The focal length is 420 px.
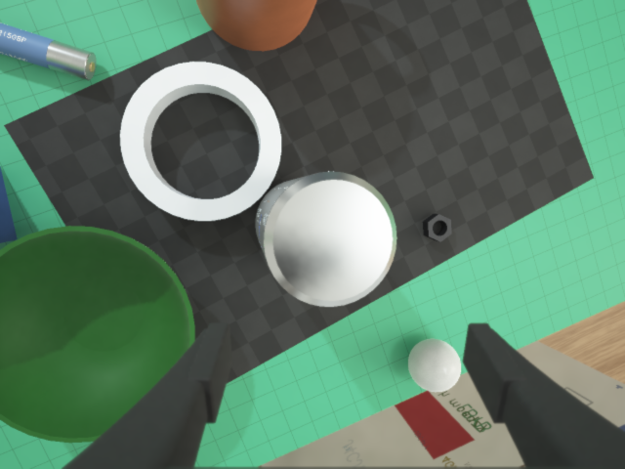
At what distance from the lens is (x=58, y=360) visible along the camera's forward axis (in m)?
0.291

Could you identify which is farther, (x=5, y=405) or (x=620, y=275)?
(x=620, y=275)

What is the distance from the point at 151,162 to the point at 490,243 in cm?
27.1

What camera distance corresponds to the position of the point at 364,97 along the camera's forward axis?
319mm

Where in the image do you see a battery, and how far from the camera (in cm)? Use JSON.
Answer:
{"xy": [47, 52], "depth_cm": 26.4}

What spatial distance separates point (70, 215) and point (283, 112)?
0.167 metres

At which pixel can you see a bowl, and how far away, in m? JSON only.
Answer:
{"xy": [84, 329], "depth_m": 0.297}

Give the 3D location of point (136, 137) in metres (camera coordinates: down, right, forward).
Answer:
(-0.063, -0.114, 0.272)

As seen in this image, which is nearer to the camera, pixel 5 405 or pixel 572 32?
pixel 5 405

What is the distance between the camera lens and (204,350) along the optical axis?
4.21 inches

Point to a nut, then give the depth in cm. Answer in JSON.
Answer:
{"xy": [443, 230], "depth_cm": 33.4}

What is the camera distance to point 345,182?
7.79 inches

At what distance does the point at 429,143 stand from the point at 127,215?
0.233 meters

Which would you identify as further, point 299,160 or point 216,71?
point 299,160

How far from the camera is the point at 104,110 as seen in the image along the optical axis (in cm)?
28.9

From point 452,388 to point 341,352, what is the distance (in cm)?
67.9

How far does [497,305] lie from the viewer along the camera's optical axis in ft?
1.165

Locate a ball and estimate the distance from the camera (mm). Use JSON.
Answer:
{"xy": [434, 364], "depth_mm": 310}

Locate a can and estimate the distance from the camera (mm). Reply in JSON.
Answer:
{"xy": [326, 237], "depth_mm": 199}

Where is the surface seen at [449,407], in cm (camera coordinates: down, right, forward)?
(35.1, 27.8, 84.9)

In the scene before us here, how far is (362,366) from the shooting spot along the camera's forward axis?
34.0cm

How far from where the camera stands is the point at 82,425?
269 millimetres
